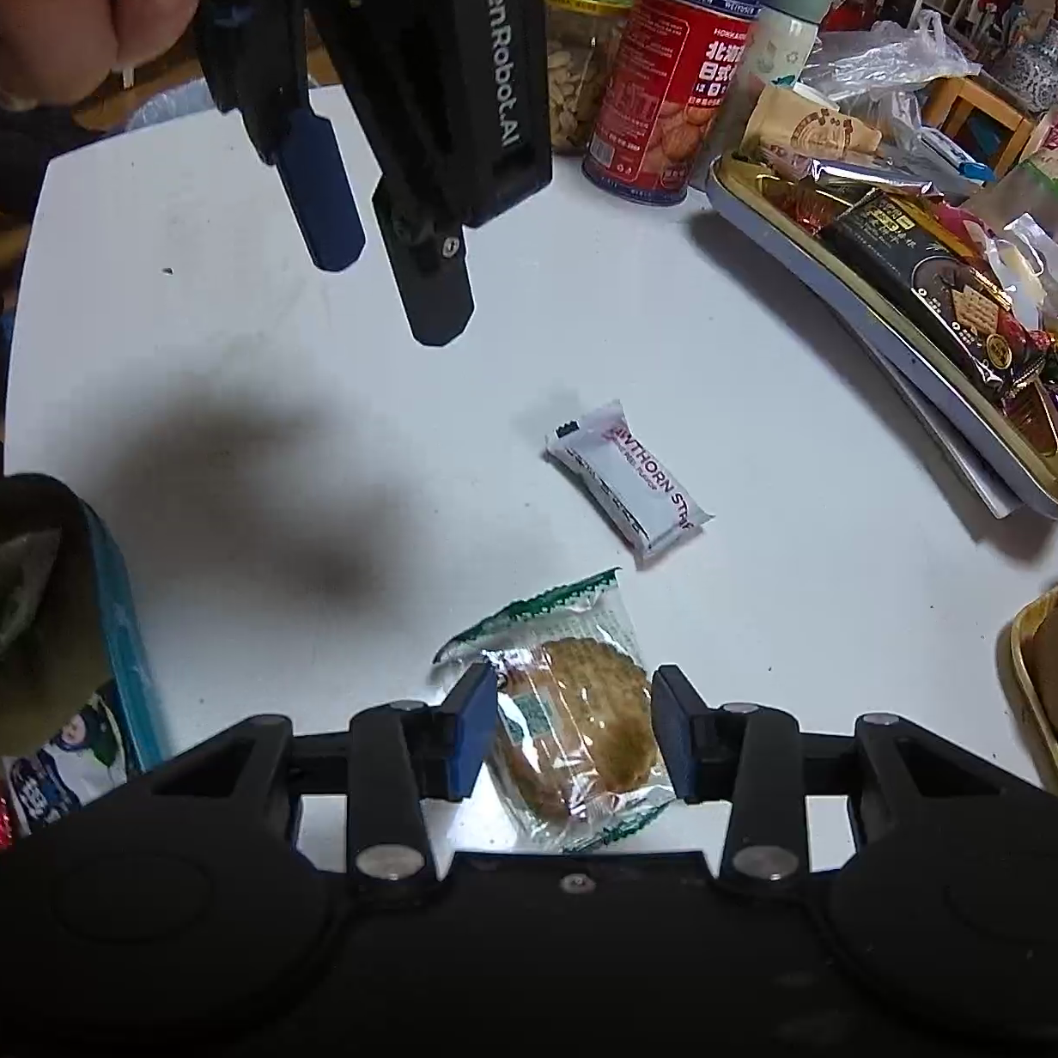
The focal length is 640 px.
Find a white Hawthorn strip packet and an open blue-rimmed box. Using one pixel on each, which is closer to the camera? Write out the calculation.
White Hawthorn strip packet: at (629, 477), depth ≈ 23.9 cm
Open blue-rimmed box: at (125, 646), depth ≈ 14.3 cm
Comparison: 14.3 < 23.9
Closer: open blue-rimmed box
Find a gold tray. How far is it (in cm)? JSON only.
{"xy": [907, 336], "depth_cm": 28.9}
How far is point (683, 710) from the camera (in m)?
0.11
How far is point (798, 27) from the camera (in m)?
0.30
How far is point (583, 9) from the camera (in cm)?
30.2
